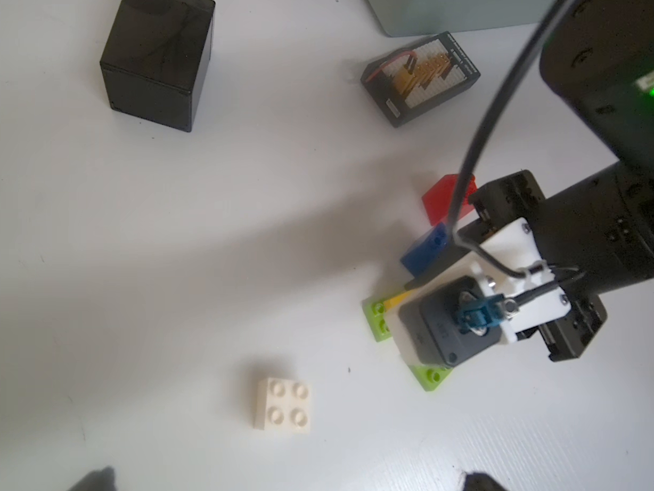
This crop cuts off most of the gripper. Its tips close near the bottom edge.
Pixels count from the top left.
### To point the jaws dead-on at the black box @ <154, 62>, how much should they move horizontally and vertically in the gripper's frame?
left by 10.3 centimeters / up by 10.8 centimeters

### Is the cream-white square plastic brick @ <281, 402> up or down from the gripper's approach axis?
down

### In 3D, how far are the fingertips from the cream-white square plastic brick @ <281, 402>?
13.9 centimeters

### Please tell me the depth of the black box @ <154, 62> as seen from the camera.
27.3 centimeters

